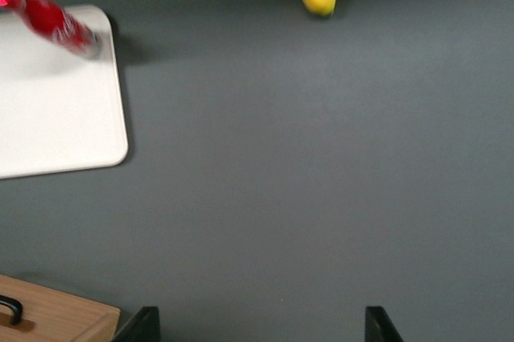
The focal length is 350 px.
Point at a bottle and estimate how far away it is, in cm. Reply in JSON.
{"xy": [50, 19], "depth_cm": 46.2}
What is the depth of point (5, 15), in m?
0.573
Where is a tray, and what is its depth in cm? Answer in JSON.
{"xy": [41, 112], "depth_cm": 58.7}
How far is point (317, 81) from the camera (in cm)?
59.4
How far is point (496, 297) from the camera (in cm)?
63.1
